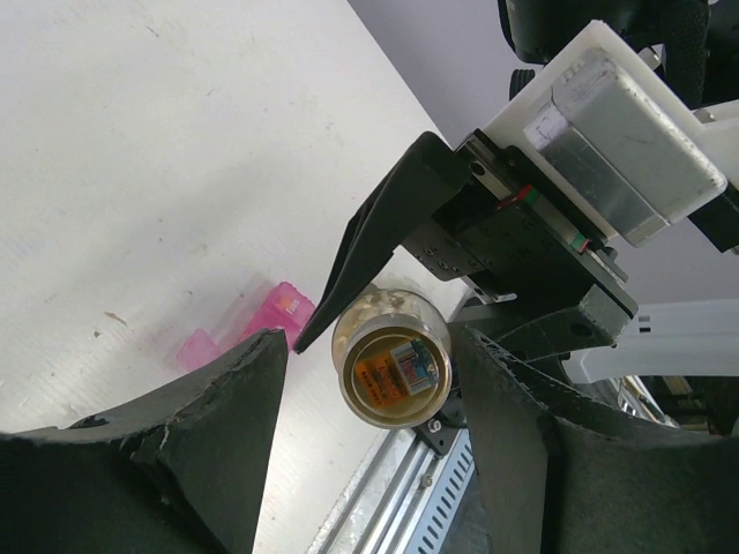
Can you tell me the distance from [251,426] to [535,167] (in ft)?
0.402

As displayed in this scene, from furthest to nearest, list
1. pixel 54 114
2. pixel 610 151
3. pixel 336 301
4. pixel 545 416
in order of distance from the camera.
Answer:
pixel 54 114 > pixel 336 301 > pixel 610 151 > pixel 545 416

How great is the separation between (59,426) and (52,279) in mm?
97

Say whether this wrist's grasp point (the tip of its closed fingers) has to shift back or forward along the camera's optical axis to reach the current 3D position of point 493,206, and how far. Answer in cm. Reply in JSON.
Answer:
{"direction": "forward", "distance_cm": 2.1}

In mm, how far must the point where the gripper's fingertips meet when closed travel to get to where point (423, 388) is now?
28

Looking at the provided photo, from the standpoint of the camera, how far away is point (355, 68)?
56.3cm

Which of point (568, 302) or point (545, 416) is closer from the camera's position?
point (545, 416)

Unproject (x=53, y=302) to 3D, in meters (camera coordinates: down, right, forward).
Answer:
(0.014, -0.212, 0.301)

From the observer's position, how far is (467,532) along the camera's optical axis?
0.469 m

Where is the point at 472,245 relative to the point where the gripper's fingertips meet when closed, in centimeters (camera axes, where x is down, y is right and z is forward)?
(-3.3, 4.4, 4.3)

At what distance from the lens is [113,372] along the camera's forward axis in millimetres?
311

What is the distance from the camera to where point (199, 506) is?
2.92 inches

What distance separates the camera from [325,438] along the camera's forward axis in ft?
1.301

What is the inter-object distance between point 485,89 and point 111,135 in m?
0.480

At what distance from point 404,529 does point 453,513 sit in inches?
2.63

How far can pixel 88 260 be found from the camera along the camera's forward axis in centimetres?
32.0

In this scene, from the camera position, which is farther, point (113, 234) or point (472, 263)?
point (113, 234)

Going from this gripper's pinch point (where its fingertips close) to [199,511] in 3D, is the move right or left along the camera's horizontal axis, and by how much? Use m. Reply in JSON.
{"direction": "left", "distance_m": 0.028}

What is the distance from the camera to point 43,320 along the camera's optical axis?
11.59 inches

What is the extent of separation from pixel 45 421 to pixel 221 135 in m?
0.269

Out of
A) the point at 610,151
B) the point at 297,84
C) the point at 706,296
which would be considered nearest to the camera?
the point at 610,151

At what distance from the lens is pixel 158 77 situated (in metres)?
0.394

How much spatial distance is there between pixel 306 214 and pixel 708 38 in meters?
0.339

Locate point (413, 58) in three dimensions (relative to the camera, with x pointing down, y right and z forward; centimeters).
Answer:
(-31.9, 6.3, 64.4)

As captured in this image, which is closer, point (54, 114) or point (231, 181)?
point (54, 114)

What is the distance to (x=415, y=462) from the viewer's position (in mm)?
454

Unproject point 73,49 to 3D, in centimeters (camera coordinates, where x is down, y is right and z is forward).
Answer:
(-18.5, -23.6, 35.6)
